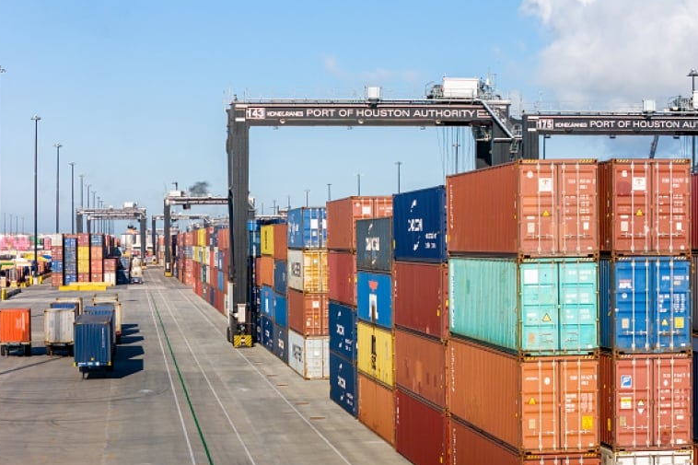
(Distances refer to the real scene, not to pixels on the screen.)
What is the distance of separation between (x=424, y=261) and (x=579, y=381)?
813 cm

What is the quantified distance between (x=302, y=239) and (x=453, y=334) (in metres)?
26.4

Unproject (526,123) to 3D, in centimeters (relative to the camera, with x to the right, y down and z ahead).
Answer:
(1318, -808, 6854)

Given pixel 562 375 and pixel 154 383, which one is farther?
pixel 154 383

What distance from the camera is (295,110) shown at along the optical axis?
64722 millimetres

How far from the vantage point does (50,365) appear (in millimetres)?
60716

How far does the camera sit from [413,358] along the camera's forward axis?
32547 millimetres

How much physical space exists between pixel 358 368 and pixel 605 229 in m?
18.1

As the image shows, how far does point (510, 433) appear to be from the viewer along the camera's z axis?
80.4 ft

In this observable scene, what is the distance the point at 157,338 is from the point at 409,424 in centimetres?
4825

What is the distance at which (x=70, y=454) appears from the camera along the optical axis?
35.5 meters

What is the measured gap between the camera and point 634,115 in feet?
230

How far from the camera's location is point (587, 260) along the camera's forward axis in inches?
975

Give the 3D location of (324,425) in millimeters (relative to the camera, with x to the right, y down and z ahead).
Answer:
(-1074, 8510, 40540)

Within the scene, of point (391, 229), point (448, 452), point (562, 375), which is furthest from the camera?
point (391, 229)

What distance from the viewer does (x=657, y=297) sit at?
2469 centimetres

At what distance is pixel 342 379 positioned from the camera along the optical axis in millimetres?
44447

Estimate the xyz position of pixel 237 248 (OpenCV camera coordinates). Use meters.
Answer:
(-8.38, 1.17, 68.97)

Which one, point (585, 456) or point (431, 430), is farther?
point (431, 430)

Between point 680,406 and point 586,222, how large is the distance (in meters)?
5.51

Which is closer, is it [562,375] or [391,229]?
[562,375]

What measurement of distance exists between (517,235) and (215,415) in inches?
922

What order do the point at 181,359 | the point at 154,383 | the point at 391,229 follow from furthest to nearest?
the point at 181,359
the point at 154,383
the point at 391,229
